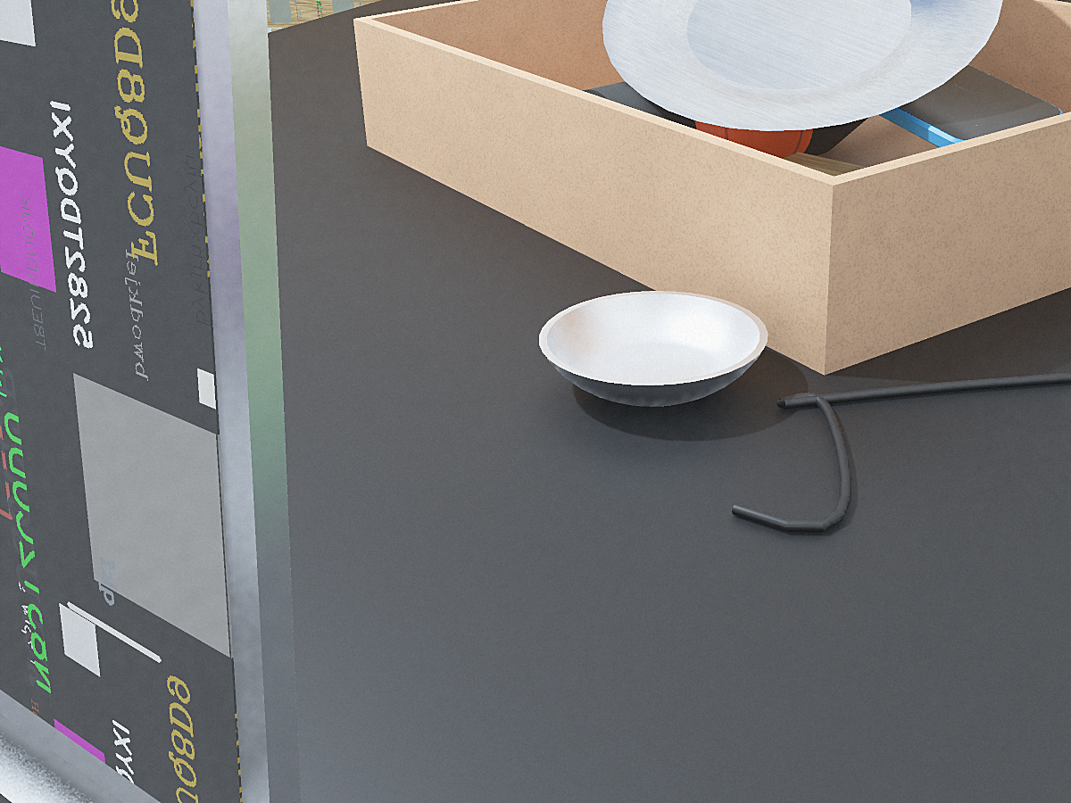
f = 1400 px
distance pixel (548,337) to the bowl at pixel (653,345) ... 5 cm
the bowl at pixel (653,345) depth value ... 55 cm
sensor-to-pixel (593,17) distance ... 88 cm
farther of pixel (907,5) and pixel (1008,680) ... Pixel (907,5)
range to pixel (598,265) ... 64 cm
camera-nearest of pixel (261,342) and pixel (881,327) ... Pixel (261,342)
